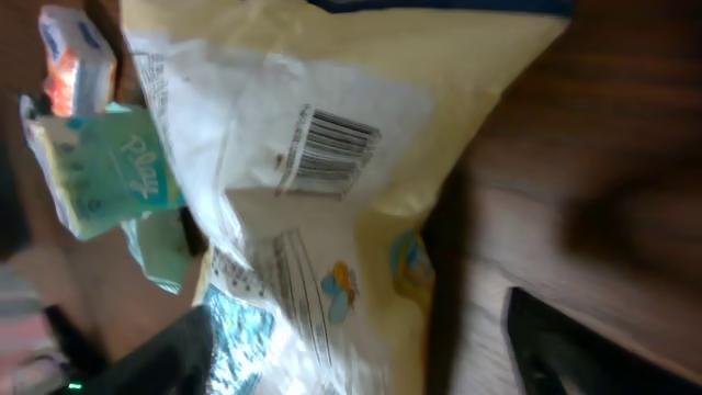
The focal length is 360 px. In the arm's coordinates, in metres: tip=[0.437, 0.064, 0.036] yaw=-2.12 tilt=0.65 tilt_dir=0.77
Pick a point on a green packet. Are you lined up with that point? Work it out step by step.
Green packet: pixel (99, 151)
Going straight down, the gripper lands at: (369, 308)
Gap right in the image ~ -0.125 m
Gap up in the image ~ 0.036 m
Image right, in the arm's axes = (cos(yaw), sin(yaw)) = (cos(-2.12), sin(-2.12)) = (-0.522, -0.853)
Image up, in the arm's axes = (-sin(yaw), cos(yaw)) = (0.853, -0.522)
Move = gap right * image right + gap up * image up = -0.125 * (-0.522, -0.853) + 0.036 * (0.853, -0.522) = (0.096, 0.088) m
New position = tip + move = (0.437, 0.064) + (0.096, 0.088) = (0.533, 0.152) m
Length of the move = sqrt(0.096**2 + 0.088**2) = 0.130 m
Lined up (within 0.02 m)? 0.130 >= 0.02, so no
